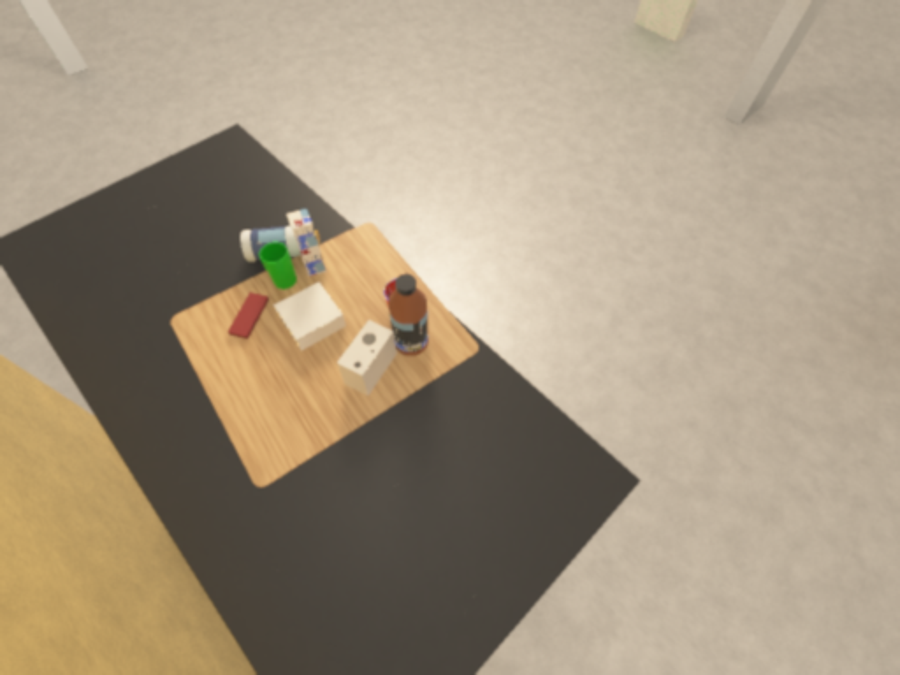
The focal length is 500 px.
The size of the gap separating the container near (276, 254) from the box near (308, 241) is 0.7 in.
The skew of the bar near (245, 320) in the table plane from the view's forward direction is 12°.
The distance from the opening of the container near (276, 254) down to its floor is 2.9 in.
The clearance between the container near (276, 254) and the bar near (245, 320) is 1.0 in.
